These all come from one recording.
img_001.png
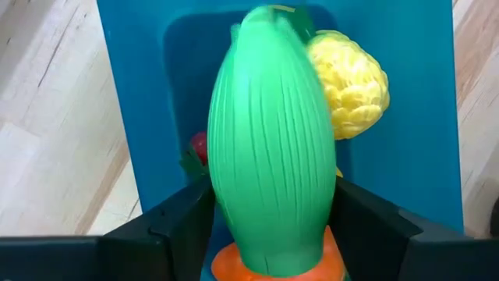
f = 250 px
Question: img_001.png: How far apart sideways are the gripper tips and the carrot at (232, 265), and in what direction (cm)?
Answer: Left: 1.9 centimetres

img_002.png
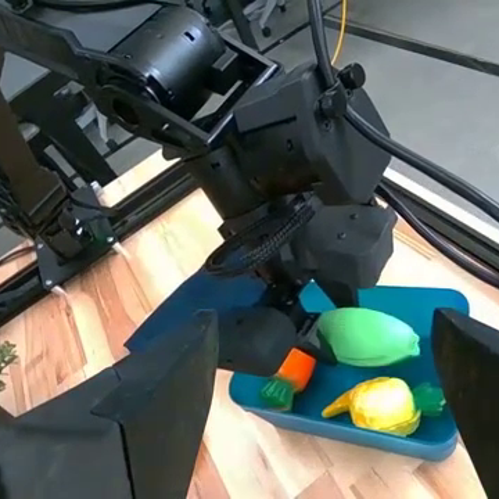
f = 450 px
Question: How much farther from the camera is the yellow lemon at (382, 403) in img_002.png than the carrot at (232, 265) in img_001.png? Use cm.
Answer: 21.5 centimetres

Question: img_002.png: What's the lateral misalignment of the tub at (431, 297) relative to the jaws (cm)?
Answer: Right: 11.0 centimetres

